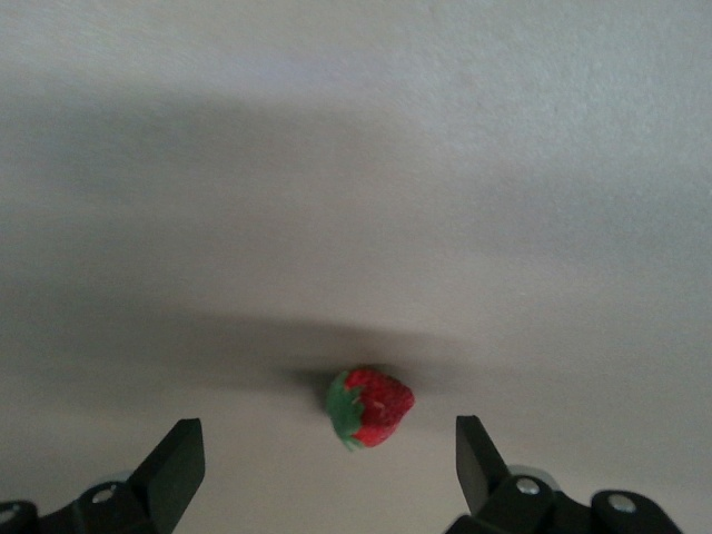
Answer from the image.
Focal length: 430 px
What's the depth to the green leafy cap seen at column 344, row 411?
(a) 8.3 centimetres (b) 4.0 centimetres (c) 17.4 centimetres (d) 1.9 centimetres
c
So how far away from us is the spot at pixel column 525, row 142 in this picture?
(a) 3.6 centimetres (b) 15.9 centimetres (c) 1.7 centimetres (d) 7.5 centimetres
b
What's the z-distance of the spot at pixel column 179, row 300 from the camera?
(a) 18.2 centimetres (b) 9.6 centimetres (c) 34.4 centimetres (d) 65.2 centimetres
a
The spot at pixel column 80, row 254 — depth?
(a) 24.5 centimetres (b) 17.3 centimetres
b
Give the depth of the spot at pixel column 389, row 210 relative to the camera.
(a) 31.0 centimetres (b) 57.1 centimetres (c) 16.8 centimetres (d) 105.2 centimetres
c
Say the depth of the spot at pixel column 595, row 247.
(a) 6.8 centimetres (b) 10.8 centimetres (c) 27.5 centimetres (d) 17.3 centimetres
d
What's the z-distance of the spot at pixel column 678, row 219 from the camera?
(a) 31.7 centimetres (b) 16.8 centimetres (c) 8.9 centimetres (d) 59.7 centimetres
b
